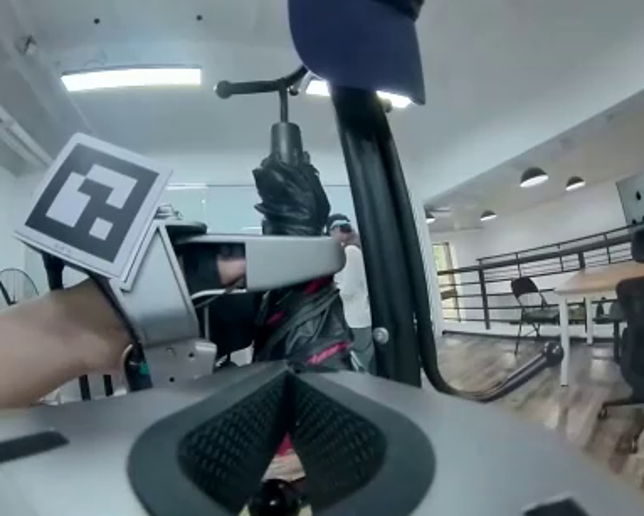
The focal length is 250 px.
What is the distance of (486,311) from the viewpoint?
339.1cm

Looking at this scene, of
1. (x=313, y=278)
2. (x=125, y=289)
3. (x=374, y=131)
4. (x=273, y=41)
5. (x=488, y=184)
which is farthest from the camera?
(x=488, y=184)

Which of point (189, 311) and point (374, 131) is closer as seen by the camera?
point (189, 311)

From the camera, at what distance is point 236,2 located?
5.488 ft

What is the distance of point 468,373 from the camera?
2.424 m

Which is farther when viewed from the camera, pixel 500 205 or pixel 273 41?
pixel 500 205

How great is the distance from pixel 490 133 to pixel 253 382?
402.2 cm

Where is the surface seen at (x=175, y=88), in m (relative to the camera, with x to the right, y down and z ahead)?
(-1.648, -1.955, 2.244)

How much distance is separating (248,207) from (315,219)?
9.862 ft

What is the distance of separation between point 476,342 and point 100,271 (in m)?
4.105

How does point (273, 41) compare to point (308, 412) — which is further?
point (273, 41)

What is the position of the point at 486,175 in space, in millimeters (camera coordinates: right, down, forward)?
(2320, -1095, 3168)

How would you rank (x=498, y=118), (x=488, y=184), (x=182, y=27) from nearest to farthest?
(x=182, y=27) < (x=498, y=118) < (x=488, y=184)

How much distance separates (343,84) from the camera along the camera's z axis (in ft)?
0.543

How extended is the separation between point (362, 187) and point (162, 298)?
0.158 metres

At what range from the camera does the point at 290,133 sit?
20.8 cm

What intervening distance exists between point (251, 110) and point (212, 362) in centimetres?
347.9

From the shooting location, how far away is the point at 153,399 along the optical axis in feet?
0.214

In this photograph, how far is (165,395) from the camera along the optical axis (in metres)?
0.069

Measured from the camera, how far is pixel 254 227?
295.7 centimetres

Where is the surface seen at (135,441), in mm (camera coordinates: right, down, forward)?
(-43, 46, 45)

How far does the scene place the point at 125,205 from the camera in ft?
0.311

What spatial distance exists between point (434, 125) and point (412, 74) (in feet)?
13.134
